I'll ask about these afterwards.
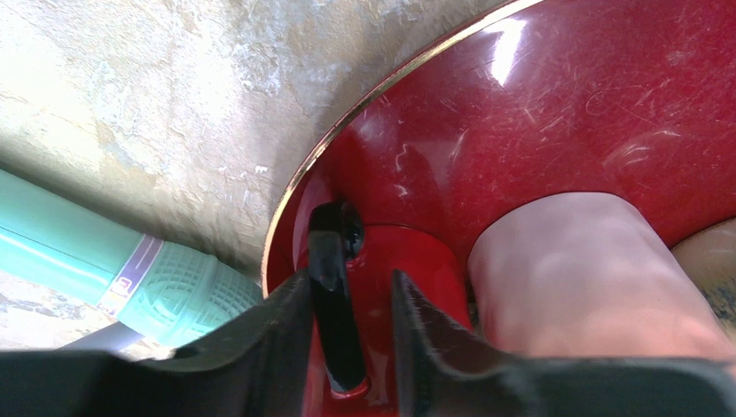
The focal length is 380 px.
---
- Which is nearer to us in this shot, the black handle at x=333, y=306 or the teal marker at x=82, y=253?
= black handle
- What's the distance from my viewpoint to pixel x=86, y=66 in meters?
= 0.129
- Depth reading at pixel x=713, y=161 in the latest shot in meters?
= 0.155
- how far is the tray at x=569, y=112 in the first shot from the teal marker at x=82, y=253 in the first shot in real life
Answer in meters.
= 0.193
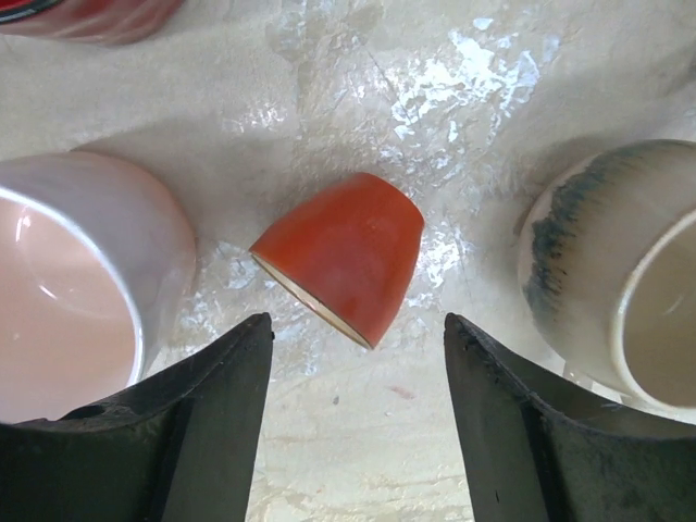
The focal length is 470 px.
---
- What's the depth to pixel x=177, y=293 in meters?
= 0.178
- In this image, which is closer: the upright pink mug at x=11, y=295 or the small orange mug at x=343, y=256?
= small orange mug
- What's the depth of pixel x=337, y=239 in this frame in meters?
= 0.173
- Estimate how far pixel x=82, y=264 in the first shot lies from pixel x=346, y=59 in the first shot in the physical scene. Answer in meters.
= 0.128
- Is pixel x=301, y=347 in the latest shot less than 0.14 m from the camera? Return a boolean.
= False
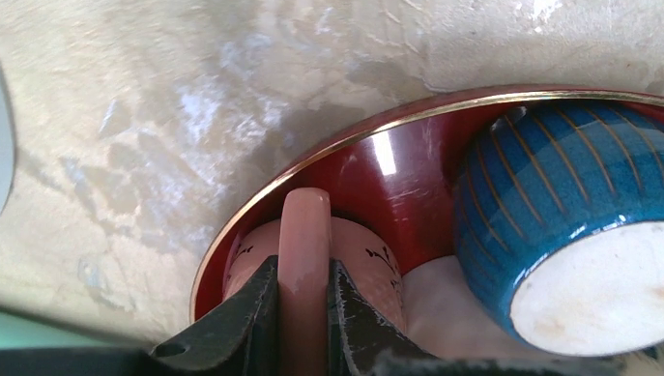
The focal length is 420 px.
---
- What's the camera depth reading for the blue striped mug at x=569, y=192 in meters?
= 0.115
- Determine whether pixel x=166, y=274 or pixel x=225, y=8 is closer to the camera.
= pixel x=225, y=8
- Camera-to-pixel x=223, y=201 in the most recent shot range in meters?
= 0.194
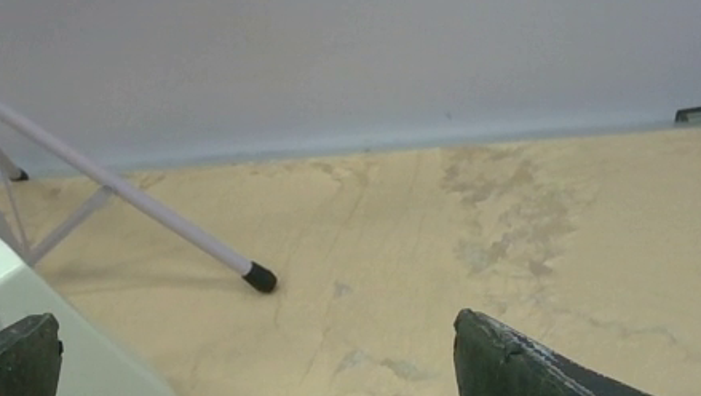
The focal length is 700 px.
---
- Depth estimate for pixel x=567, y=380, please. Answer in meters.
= 0.104
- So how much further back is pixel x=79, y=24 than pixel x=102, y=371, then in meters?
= 0.257
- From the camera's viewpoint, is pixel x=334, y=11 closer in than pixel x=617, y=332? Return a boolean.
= False
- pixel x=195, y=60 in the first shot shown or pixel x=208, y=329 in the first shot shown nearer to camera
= pixel x=195, y=60 in the first shot shown
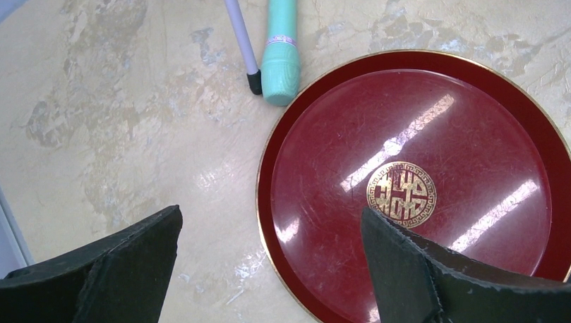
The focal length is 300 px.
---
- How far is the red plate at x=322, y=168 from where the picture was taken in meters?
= 0.336
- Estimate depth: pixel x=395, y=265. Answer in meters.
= 0.101
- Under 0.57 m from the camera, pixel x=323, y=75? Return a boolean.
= True
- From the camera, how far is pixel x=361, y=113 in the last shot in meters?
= 0.337
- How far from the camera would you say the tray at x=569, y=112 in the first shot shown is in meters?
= 0.139
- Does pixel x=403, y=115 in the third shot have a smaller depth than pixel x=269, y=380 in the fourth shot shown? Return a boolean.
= True
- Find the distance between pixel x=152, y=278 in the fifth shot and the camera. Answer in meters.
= 0.114
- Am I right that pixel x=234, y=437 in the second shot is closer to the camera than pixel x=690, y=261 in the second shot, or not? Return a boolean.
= True
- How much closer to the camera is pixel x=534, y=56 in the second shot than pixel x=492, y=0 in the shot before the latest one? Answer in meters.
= 0.424
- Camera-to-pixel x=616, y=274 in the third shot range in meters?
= 0.118
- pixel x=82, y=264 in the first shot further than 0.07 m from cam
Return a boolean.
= True
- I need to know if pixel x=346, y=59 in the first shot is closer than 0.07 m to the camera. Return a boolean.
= False
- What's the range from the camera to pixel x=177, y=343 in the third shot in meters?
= 0.074
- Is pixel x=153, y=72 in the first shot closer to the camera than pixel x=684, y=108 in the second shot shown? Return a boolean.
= True
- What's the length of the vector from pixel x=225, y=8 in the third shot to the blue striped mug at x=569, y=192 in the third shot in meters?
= 0.123
